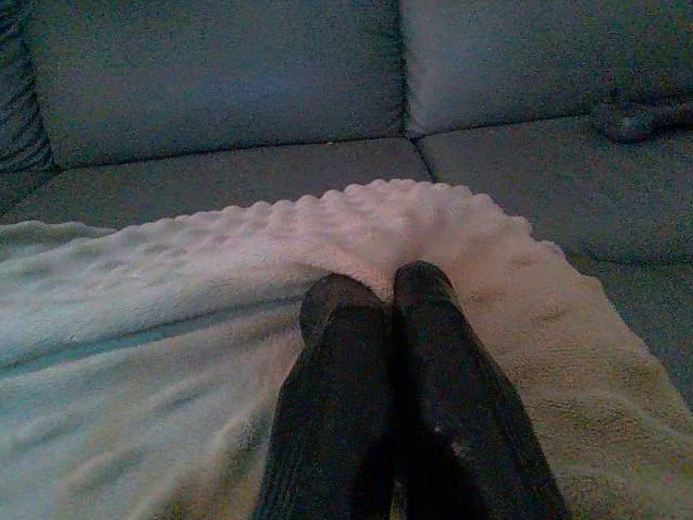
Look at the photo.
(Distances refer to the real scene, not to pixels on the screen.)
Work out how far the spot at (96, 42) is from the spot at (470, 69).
523 mm

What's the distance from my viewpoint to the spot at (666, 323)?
329 mm

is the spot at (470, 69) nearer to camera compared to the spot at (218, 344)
no

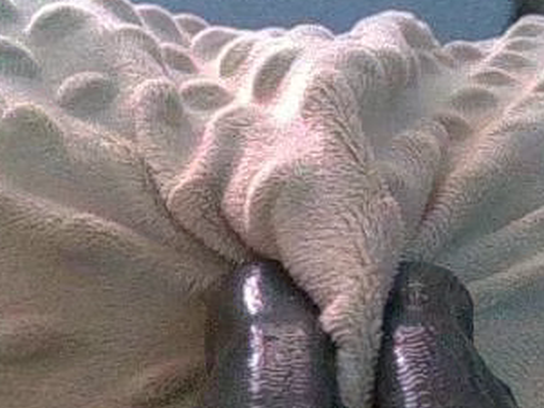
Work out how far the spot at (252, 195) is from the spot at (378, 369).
32 mm

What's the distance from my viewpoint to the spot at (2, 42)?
133 mm

